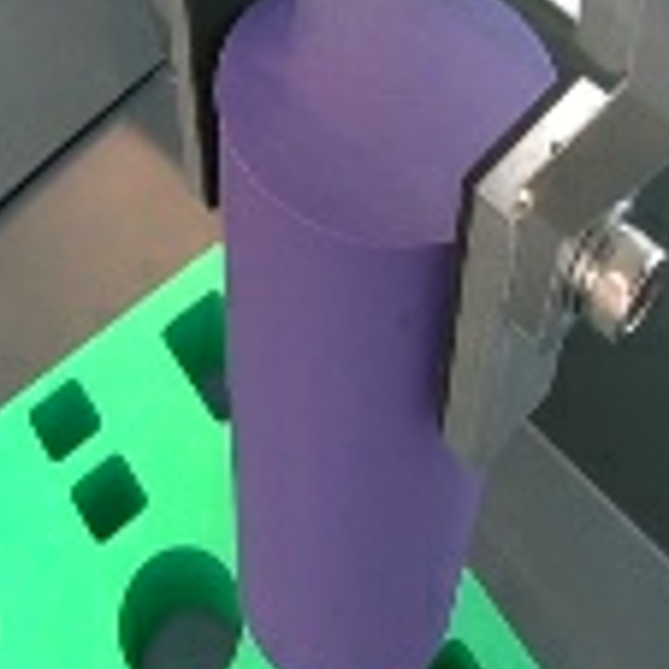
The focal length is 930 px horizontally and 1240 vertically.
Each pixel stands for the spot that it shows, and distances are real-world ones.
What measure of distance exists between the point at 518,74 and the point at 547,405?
0.357m

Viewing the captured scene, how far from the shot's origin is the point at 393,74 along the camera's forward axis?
0.456ft

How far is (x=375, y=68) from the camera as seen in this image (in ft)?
0.458

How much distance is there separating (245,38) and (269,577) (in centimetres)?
7.8

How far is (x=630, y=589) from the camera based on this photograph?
0.452 m

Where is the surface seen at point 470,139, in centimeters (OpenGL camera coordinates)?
(1.9, 2.0, -13.2)

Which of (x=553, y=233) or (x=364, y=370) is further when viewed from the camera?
(x=364, y=370)

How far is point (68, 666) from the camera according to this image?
37.3 centimetres

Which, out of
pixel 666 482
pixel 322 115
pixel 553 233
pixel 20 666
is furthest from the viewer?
pixel 666 482

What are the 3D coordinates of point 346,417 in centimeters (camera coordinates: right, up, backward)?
(0.2, -1.0, -14.3)

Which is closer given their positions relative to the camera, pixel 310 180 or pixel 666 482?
pixel 310 180

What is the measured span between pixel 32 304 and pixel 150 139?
11.1cm

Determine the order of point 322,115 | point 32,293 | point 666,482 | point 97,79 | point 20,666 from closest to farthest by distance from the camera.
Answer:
point 322,115 → point 20,666 → point 666,482 → point 32,293 → point 97,79

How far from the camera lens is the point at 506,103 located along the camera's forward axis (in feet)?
0.448

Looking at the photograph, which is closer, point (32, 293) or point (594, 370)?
point (594, 370)

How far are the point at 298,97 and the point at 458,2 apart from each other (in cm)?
3.1

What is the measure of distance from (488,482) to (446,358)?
34.7 cm

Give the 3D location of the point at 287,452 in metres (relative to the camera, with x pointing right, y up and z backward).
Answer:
(-0.008, -0.015, -0.153)

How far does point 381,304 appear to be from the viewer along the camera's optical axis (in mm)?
127

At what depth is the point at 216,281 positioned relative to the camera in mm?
465

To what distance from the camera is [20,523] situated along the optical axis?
15.78 inches

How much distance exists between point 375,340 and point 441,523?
0.047m

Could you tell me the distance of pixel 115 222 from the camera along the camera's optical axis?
543mm
